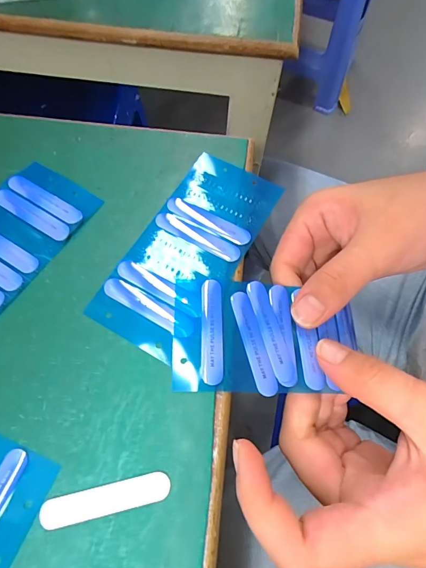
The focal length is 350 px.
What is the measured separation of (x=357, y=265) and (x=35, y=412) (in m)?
0.160

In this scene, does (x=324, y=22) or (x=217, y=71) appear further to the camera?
(x=324, y=22)

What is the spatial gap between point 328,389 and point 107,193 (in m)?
0.158

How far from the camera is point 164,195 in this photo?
7.97 inches

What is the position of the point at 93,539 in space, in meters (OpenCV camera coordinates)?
(-0.046, 0.099, 0.135)

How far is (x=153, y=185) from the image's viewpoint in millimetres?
207

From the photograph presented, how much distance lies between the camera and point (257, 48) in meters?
0.264

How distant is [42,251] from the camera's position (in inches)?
7.26

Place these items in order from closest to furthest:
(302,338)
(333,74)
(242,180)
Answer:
(302,338)
(242,180)
(333,74)

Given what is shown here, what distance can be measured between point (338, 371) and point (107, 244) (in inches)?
5.19

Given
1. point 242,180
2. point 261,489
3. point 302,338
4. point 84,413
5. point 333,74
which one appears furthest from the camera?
point 333,74

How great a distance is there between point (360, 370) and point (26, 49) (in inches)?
14.12

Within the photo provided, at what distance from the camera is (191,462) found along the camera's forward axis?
5.74 inches

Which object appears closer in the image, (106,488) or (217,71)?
(106,488)

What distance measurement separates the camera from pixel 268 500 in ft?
0.414

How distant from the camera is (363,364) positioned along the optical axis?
154 millimetres

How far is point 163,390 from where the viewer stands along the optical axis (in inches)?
6.23

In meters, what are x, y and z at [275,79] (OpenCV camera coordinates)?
(0.051, -0.167, 0.290)

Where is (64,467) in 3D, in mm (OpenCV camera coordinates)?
(-62, 77, 144)

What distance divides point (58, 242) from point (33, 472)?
0.110 m

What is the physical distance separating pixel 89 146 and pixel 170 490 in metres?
0.194

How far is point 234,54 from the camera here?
0.272 meters

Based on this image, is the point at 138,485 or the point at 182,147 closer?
the point at 138,485
